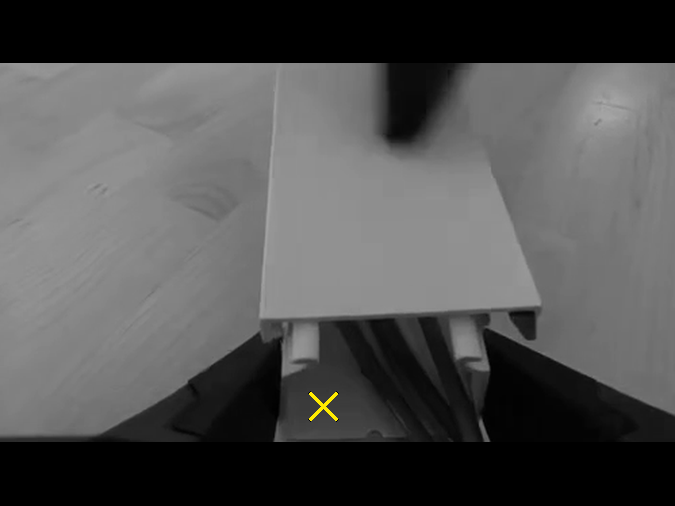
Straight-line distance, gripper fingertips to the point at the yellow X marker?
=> 2.1 centimeters
